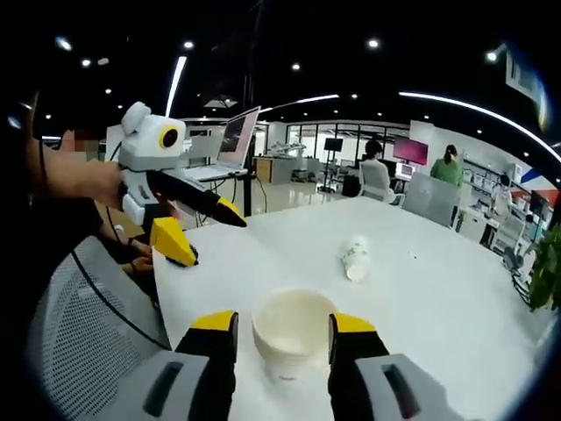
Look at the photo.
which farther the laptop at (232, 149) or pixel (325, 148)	pixel (325, 148)
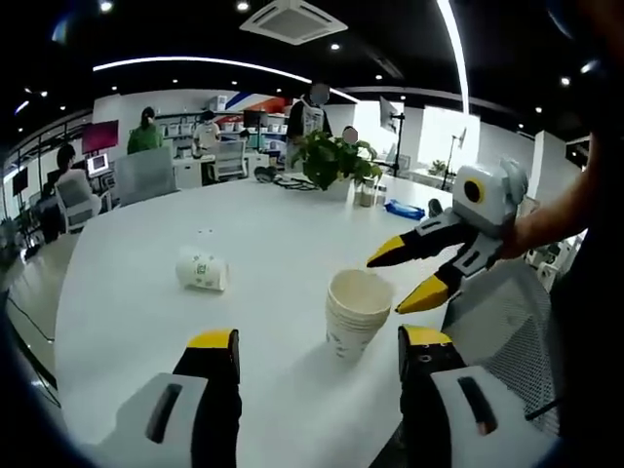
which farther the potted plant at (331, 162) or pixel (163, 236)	potted plant at (331, 162)
